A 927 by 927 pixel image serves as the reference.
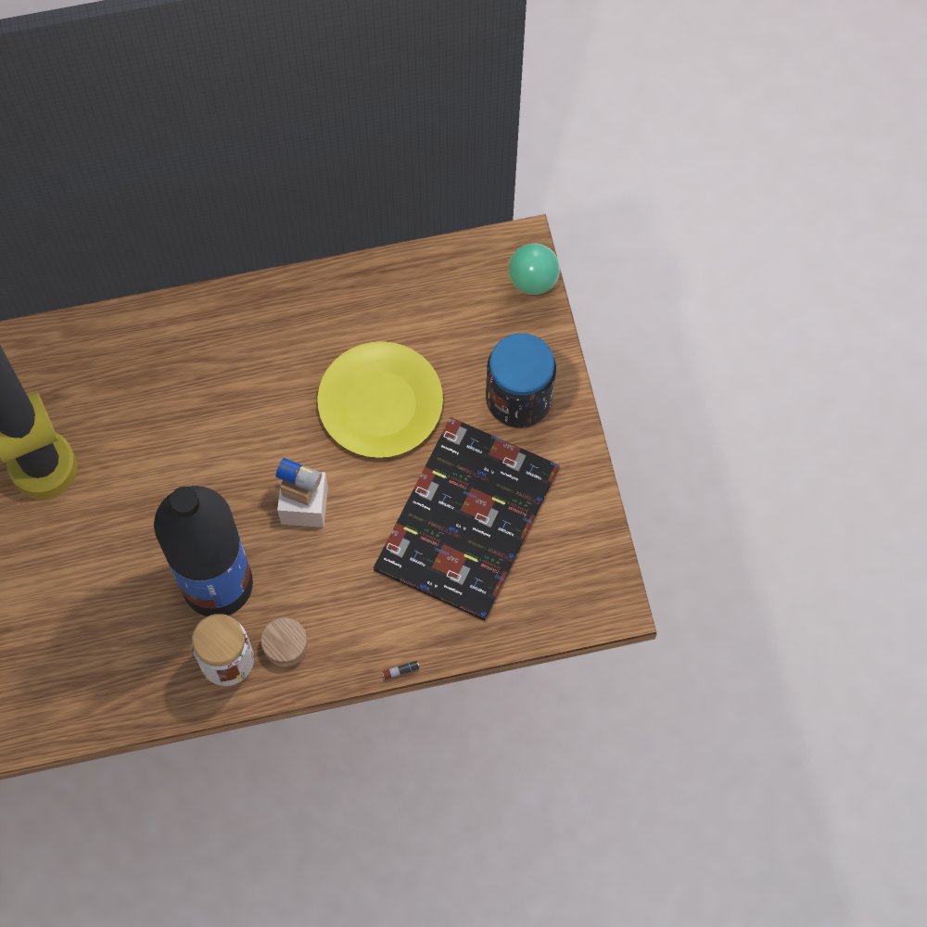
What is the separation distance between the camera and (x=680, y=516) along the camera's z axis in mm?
3263

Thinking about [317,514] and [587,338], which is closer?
[317,514]

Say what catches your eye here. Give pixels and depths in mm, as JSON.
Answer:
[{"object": "battery", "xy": [400, 669], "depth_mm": 2309}]

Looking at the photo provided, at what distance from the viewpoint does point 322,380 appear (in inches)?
95.71

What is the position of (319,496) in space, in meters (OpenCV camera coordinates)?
(-0.177, 0.040, 2.340)

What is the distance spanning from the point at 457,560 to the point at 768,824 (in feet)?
3.254

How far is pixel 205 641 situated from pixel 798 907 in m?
1.263

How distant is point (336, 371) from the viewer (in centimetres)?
243.9

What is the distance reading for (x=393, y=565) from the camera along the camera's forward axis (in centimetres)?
235.5

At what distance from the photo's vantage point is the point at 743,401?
3.338m

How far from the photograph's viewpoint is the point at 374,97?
2538 mm

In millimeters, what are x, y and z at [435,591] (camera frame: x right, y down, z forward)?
(-35, 158, 2344)

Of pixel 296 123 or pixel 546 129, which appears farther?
pixel 546 129

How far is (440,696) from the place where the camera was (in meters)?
3.150

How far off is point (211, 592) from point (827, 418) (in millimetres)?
1446

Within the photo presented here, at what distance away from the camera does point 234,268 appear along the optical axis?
2.901m

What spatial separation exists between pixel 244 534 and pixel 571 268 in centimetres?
122.9

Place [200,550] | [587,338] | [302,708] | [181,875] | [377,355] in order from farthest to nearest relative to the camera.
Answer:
[587,338], [181,875], [377,355], [302,708], [200,550]
